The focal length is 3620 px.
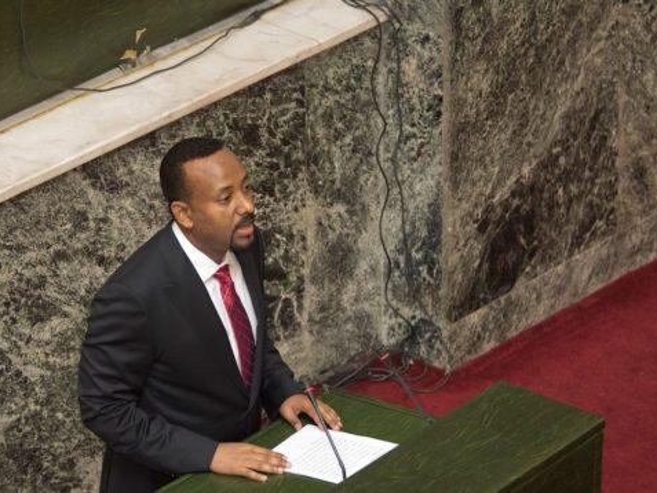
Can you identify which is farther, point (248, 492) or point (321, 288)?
point (321, 288)

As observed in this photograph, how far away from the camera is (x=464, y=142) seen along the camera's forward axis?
12676mm

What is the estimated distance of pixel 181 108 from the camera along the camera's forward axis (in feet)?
36.8

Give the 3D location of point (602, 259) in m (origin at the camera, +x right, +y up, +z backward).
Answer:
(1.09, -0.05, -14.36)

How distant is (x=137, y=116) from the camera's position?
11.1m

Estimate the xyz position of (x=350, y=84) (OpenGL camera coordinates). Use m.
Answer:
(0.08, 0.56, -12.46)

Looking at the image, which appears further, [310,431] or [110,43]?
[110,43]

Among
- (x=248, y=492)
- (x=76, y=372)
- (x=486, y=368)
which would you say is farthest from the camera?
(x=486, y=368)

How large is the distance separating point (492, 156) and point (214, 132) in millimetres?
1625

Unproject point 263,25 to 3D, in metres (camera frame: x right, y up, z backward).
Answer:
(-0.22, 0.75, -12.29)

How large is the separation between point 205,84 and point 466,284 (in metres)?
2.02

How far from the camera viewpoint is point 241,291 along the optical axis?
8.98 m

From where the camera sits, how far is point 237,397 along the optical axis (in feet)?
29.3

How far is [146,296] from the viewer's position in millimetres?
8532

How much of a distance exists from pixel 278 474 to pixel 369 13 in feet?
14.5

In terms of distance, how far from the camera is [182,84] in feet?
37.7

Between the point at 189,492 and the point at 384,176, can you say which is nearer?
the point at 189,492

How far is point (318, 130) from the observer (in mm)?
12369

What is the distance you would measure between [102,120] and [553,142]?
107 inches

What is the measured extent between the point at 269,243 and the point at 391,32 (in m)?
0.84

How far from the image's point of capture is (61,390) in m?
11.3

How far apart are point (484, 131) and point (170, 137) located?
1827 millimetres

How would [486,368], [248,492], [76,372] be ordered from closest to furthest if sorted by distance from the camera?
[248,492], [76,372], [486,368]
